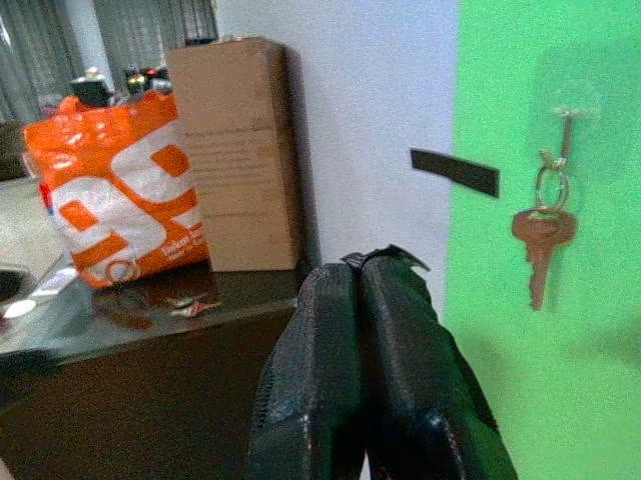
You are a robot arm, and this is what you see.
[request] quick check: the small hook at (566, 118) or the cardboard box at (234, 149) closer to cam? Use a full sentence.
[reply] Comparing the small hook at (566, 118) and the cardboard box at (234, 149), the smaller distance from the camera belongs to the small hook.
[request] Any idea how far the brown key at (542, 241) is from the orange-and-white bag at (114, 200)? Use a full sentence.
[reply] The direct distance between the brown key at (542, 241) and the orange-and-white bag at (114, 200) works out to 722 mm.
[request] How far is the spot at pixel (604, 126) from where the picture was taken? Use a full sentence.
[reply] The depth at the spot at pixel (604, 126) is 165 mm.
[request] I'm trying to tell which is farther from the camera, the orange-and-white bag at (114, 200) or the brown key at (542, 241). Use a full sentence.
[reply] Of the orange-and-white bag at (114, 200) and the brown key at (542, 241), the camera is farther from the orange-and-white bag.
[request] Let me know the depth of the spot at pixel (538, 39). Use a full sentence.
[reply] The distance from the camera to the spot at pixel (538, 39) comes out to 190 mm.
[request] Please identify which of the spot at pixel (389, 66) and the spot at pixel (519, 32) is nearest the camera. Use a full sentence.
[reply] Weighing the spot at pixel (389, 66) against the spot at pixel (519, 32) for camera distance, the nearer is the spot at pixel (519, 32).
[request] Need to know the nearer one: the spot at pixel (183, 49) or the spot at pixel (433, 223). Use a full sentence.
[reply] Of the spot at pixel (433, 223) and the spot at pixel (183, 49), the one nearer the lens is the spot at pixel (433, 223).
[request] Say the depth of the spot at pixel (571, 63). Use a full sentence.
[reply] The camera is separated from the spot at pixel (571, 63) by 175 mm.
